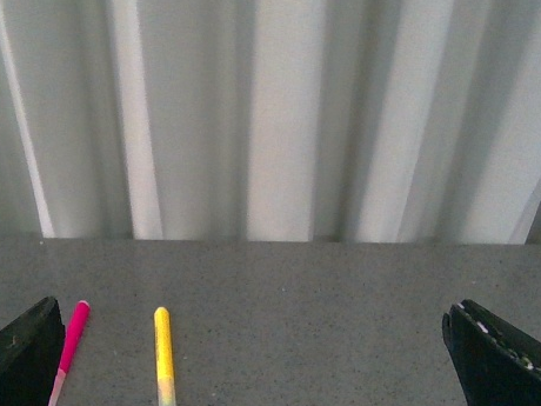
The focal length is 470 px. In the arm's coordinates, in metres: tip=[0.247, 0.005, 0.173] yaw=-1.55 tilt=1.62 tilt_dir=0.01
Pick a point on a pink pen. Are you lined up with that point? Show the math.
Pink pen: at (79, 319)
Going straight down, the gripper lands: below the image
Error right in the image ≈ -0.152 m
Error up in the image ≈ 0.314 m
Image right, in the arm's axes = (cos(yaw), sin(yaw)) = (cos(-1.55), sin(-1.55)) = (0.021, -1.000)
Image up, in the arm's axes = (-sin(yaw), cos(yaw)) = (1.000, 0.021)
Move = error right × image right + error up × image up = -0.152 × (0.021, -1.000) + 0.314 × (1.000, 0.021) = (0.311, 0.159) m
Goal = tip + move = (0.247, 0.005) + (0.311, 0.159) = (0.558, 0.164) m
Distance to move = √(0.311² + 0.159²) = 0.349 m
Lined up (within 0.02 m)? 0.349 ≥ 0.02, so no
